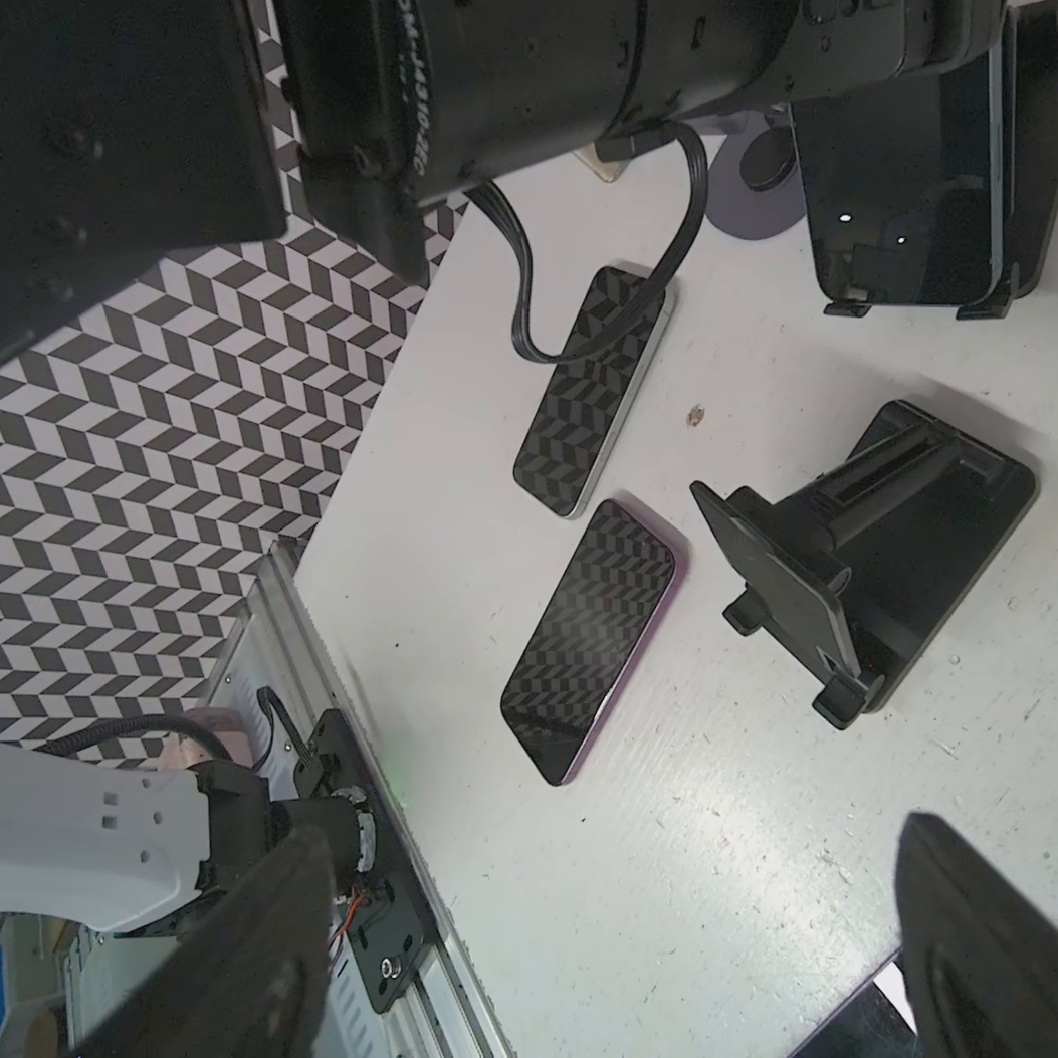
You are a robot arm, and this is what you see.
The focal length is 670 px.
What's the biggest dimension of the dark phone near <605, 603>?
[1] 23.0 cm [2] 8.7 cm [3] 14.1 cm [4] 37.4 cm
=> [3] 14.1 cm
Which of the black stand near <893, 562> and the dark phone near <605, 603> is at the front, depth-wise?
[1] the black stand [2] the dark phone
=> [1] the black stand
